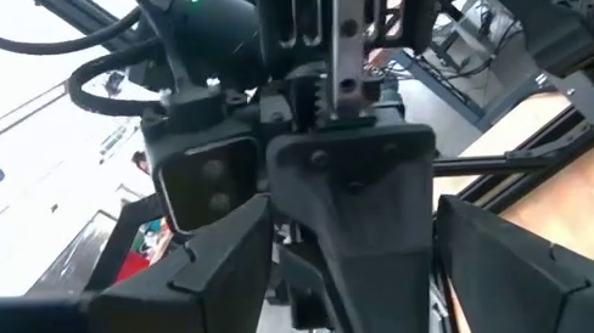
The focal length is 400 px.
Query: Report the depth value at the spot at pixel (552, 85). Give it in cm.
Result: Roughly 59 centimetres
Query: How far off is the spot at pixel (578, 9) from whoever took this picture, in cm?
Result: Roughly 40 centimetres
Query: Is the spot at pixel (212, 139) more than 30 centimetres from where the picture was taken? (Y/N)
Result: N
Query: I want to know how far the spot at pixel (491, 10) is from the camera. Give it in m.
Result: Roughly 2.43 metres
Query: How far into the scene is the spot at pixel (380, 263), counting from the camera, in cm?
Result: Roughly 13 centimetres
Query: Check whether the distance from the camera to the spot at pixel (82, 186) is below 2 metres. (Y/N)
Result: N
